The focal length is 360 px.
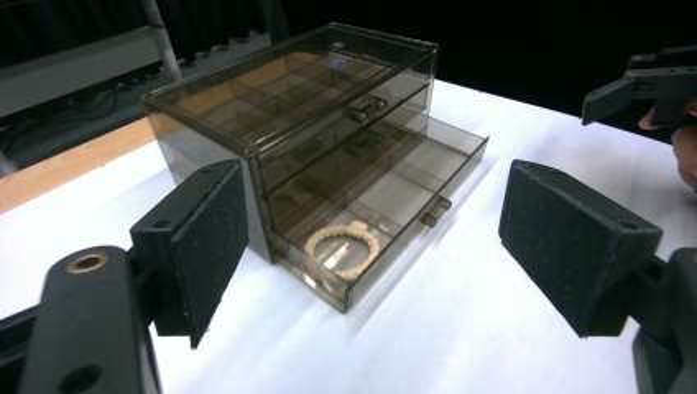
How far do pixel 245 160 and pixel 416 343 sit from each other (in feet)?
0.526

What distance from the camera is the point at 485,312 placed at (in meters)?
0.249

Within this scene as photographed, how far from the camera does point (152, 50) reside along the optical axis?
5.458 feet

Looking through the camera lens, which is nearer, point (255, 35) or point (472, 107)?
point (472, 107)

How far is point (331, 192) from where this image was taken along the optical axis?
0.979ft

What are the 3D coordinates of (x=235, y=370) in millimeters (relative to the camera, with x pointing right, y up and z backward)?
(-71, -109, -224)

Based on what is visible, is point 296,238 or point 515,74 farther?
point 515,74

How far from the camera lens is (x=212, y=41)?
2244 millimetres

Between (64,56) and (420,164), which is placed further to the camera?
(64,56)

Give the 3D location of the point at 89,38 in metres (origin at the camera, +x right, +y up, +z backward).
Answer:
(-1.263, 0.775, -1.724)

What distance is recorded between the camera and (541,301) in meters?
0.254

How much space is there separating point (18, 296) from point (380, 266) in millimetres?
272

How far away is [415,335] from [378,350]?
0.087 ft

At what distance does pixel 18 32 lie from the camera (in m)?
1.534

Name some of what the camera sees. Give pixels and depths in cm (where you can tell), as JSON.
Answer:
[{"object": "bracelet", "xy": [344, 248]}, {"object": "drawer organizer", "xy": [296, 105], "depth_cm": 29.3}, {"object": "bottom drawer", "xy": [395, 189], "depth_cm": 34.3}]

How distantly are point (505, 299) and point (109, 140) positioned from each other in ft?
1.588

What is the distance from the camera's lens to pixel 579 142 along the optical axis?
15.46 inches

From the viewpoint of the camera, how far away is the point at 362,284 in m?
0.250
